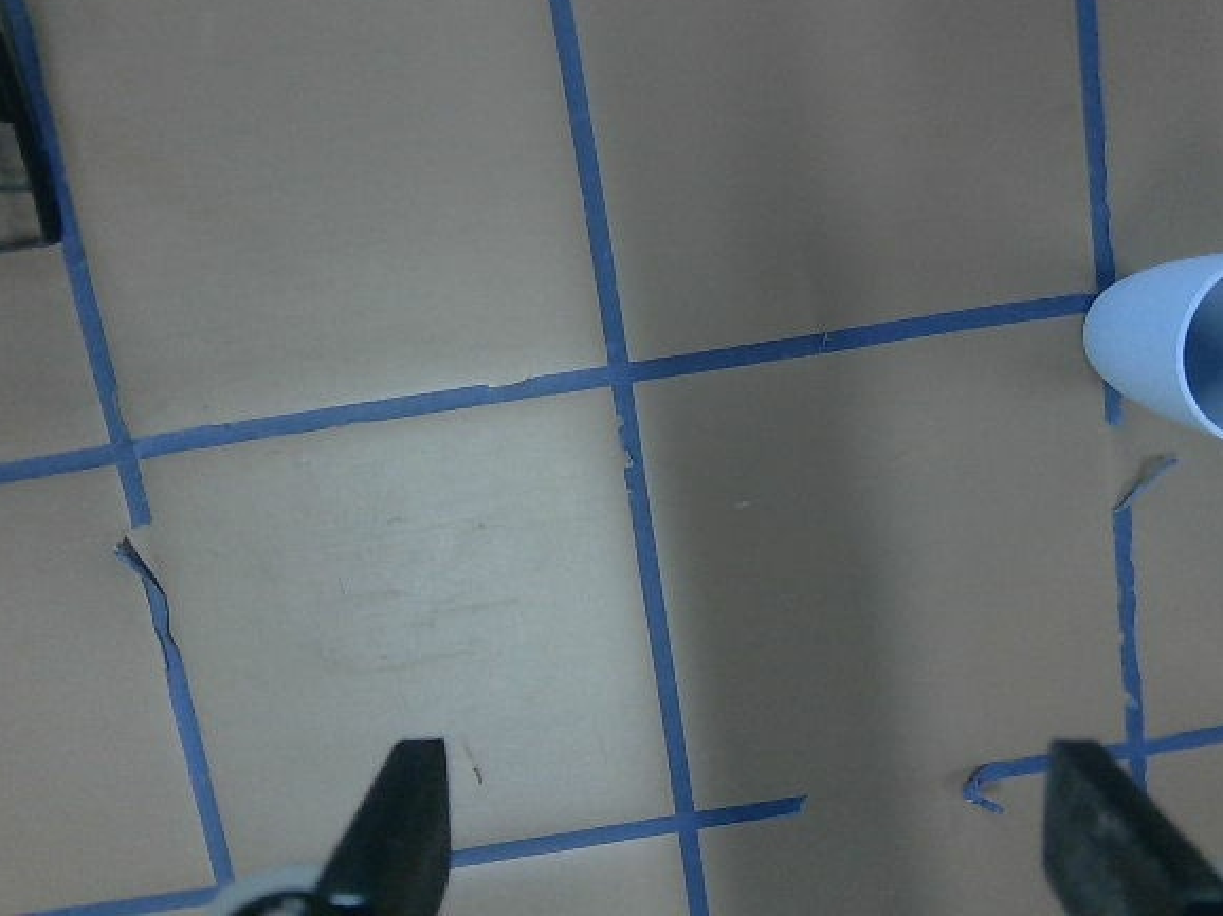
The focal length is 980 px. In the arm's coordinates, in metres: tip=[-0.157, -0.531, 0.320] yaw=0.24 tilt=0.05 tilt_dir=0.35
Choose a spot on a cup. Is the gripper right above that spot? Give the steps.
Cup: pixel (1143, 343)
Spot straight below the gripper: (662, 459)
Gap right in the image ≈ 0.199 m
Gap up in the image ≈ 0.054 m
Image right, in the arm's axes = (cos(yaw), sin(yaw)) = (cos(0.24), sin(0.24)) = (0.971, 0.238)
Image up, in the arm's axes = (-sin(yaw), cos(yaw)) = (-0.238, 0.971)
Move = gap right × image right + gap up × image up = 0.199 × (0.971, 0.238) + 0.054 × (-0.238, 0.971) = (0.180, 0.100) m
Target = tip + move = (-0.157, -0.531) + (0.180, 0.100) = (0.023, -0.431) m
Length of the move = √(0.180² + 0.100²) = 0.206 m
Lined up (within 0.02 m)? 0.206 ≥ 0.02, so no
